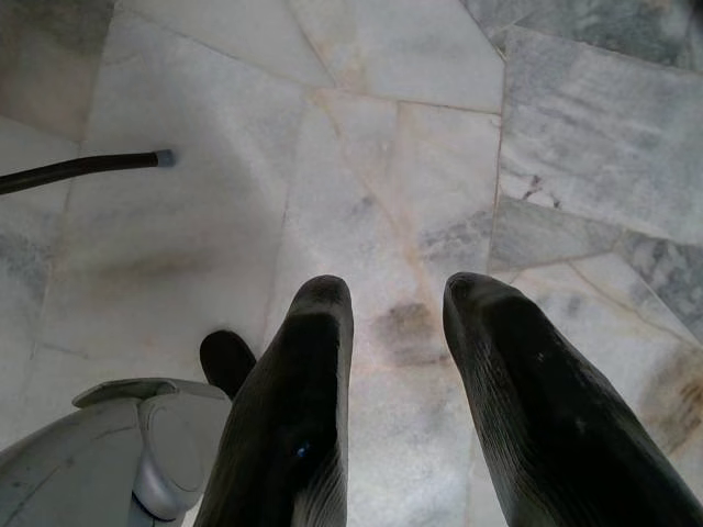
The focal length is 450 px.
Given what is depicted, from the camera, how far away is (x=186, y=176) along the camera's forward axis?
0.683 metres

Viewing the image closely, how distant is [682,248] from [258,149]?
0.701 m

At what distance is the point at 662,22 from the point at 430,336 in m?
0.682

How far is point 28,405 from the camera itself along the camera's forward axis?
0.628m

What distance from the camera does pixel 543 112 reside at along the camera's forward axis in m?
0.728

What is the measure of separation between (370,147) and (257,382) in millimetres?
667

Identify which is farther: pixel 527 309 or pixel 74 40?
pixel 74 40

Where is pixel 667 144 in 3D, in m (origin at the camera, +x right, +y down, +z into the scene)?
(0.531, -0.191, 0.734)

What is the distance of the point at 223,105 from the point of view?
700mm

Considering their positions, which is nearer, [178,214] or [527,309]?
[527,309]

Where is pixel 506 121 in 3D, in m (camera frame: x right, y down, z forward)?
(0.257, -0.225, 0.721)

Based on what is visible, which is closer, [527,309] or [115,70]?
[527,309]

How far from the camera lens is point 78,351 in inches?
25.26

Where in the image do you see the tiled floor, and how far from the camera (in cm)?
(386, 144), 70.3 cm

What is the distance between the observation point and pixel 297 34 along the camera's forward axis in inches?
28.51

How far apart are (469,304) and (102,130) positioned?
2.518ft

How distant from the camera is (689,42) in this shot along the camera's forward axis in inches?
29.92

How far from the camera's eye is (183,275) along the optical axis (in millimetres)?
662
